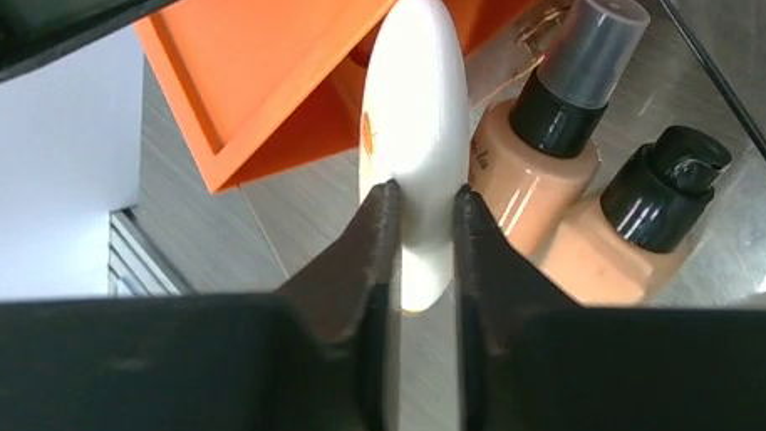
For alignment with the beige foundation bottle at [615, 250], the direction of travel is right.
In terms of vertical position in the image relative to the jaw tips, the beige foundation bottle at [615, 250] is further down.
